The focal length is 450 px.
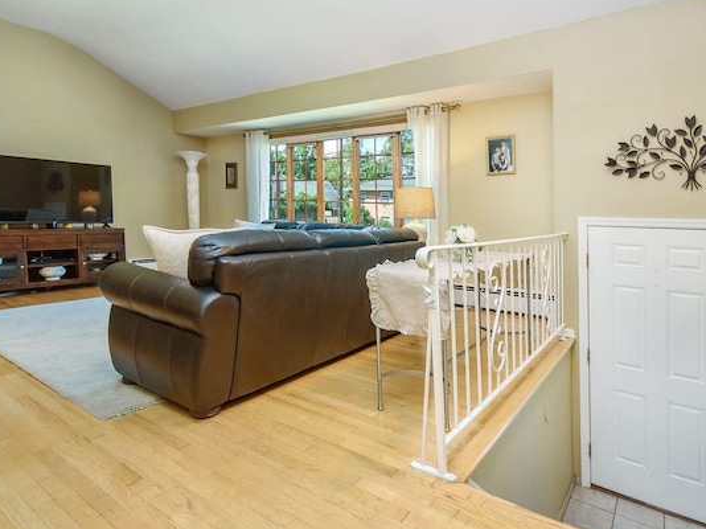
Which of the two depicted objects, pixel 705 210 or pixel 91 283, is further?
pixel 91 283

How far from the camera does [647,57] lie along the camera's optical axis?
10.3ft

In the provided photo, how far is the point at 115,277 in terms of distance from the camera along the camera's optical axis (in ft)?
7.62

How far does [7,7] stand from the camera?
485cm

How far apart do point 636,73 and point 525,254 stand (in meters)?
1.69

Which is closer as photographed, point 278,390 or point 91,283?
point 278,390

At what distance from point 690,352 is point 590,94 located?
1.92m

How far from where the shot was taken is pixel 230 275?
2.00 meters

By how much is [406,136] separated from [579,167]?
86.4 inches

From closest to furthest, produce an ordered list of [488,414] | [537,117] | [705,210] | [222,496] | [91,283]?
[222,496], [488,414], [705,210], [537,117], [91,283]

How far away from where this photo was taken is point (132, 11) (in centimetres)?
466

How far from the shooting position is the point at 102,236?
578 cm

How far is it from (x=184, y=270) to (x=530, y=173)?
337 centimetres

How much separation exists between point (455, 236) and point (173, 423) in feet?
5.83

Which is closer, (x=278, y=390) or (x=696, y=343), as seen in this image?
(x=278, y=390)

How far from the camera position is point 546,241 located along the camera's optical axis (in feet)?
10.1

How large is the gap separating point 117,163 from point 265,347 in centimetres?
534

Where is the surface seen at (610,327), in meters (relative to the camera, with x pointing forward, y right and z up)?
(3.31, 1.87, -0.46)

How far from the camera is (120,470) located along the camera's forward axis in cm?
166

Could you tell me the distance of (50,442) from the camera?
186 centimetres

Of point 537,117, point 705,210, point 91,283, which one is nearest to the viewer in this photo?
point 705,210

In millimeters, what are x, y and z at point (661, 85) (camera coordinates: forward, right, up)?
(3082, 2090, 1213)

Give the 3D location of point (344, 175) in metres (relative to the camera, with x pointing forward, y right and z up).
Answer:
(5.77, -0.11, 1.14)
